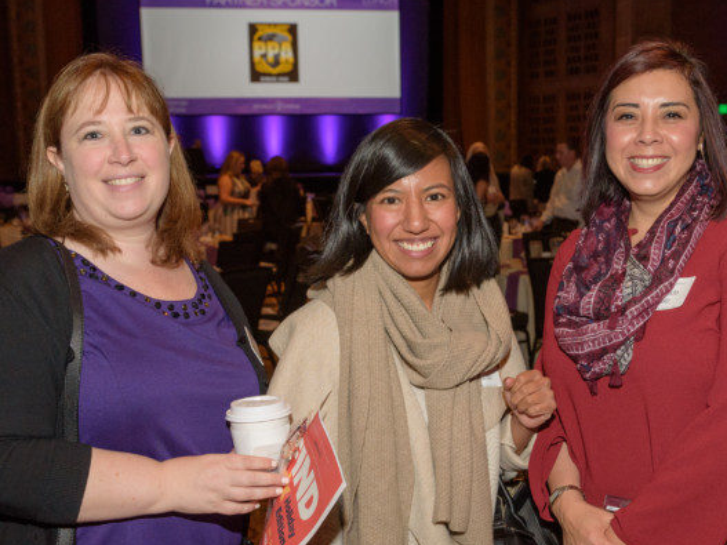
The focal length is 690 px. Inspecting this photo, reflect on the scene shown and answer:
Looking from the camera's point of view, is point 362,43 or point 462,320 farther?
point 362,43

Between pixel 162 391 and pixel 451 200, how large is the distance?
814mm

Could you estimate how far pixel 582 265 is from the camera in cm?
160

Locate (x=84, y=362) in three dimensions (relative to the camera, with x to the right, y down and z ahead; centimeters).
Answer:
(-48, 15, 118)

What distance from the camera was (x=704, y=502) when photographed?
4.29 ft

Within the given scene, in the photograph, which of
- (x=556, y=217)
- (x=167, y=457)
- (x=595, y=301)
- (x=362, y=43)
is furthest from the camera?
(x=362, y=43)

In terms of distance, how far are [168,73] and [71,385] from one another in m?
13.5

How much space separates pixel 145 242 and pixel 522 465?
1079 mm

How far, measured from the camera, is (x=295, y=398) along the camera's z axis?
1507 millimetres

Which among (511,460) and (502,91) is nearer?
(511,460)

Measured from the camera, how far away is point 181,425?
1.26 m

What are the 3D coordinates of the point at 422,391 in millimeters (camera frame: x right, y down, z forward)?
(145, 290, 1679)

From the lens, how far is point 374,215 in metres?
1.65

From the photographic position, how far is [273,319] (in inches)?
228

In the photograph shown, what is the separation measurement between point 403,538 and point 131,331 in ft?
2.56

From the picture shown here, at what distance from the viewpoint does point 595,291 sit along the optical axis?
152 cm

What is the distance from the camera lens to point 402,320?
1.62 meters

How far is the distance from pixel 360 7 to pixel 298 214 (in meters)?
6.87

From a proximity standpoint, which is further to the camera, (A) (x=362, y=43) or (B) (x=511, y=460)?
(A) (x=362, y=43)

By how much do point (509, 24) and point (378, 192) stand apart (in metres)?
13.7

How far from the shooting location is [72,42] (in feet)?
42.2

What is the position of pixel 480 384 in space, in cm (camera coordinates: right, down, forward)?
(29, 28, 172)

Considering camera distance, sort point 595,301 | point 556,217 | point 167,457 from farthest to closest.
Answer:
point 556,217 > point 595,301 > point 167,457
